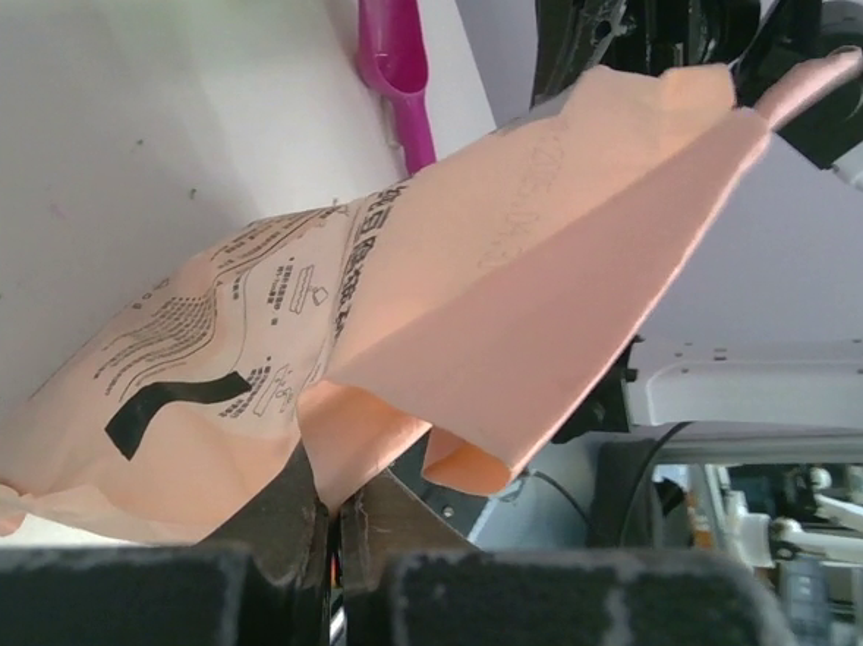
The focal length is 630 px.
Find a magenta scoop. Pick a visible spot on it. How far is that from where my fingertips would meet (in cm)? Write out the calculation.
Where the fingertips would meet: at (337, 429), depth ≈ 14.9 cm
Magenta scoop: at (390, 32), depth ≈ 52.4 cm
Forward = object depth − fingertip depth = 52.4 − 14.9 = 37.5 cm
Right of the fingertips ≈ 4.0 cm
Down from the fingertips ≈ -28.6 cm
Distance = √(forward² + right² + down²) = √(37.5² + 4.0² + (-28.6)²) = 47.3 cm
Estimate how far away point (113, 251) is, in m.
0.343
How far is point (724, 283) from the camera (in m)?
0.755
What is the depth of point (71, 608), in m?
0.032
